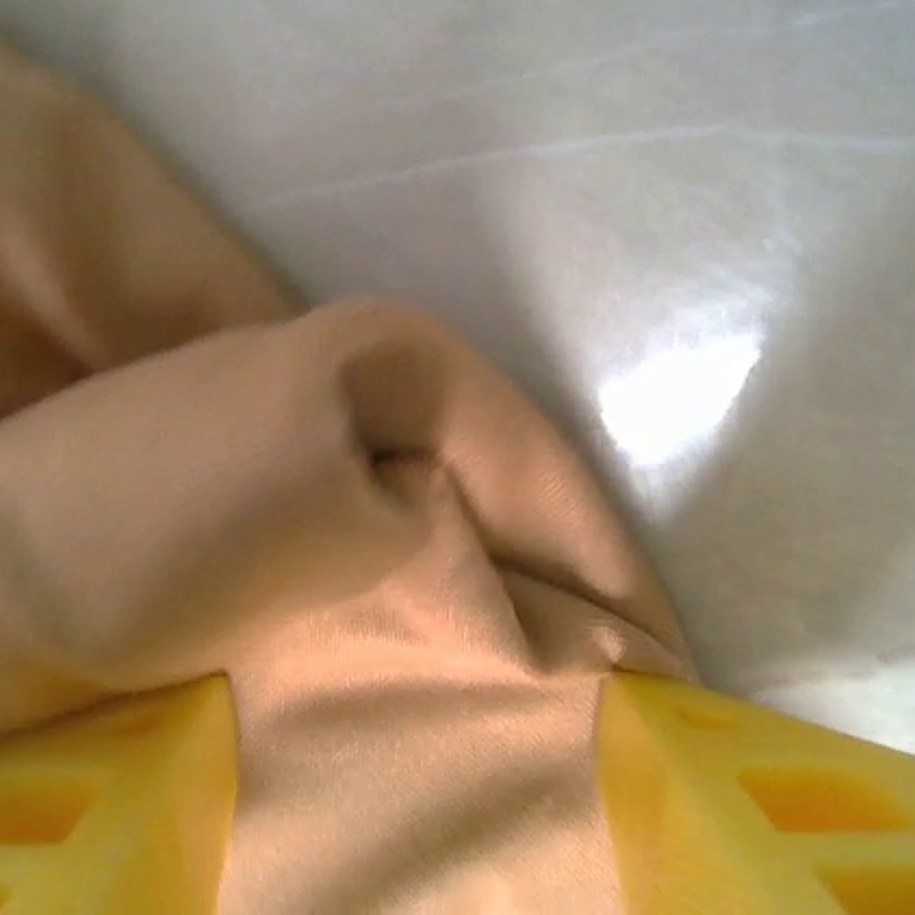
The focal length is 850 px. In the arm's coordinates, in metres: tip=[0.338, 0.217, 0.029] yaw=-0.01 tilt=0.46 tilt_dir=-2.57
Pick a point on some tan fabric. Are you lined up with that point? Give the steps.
Tan fabric: pixel (50, 465)
Where the gripper would land: (423, 694)
Error right in the picture ~ -0.033 m
Error up in the picture ~ 0.032 m
Picture right, in the arm's axes = (cos(yaw), sin(yaw)) = (cos(-0.01), sin(-0.01)) = (1.000, -0.010)
Picture up, in the arm's axes = (-sin(yaw), cos(yaw)) = (0.010, 1.000)
Move = error right * picture right + error up * picture up = -0.033 * (1.000, -0.010) + 0.032 * (0.010, 1.000) = (-0.033, 0.032) m
Goal = tip + move = (0.338, 0.217) + (-0.033, 0.032) = (0.305, 0.249) m
Distance to move = sqrt((-0.033)**2 + 0.032**2) = 0.046 m
Lined up (within 0.02 m)? 0.046 >= 0.02, so no
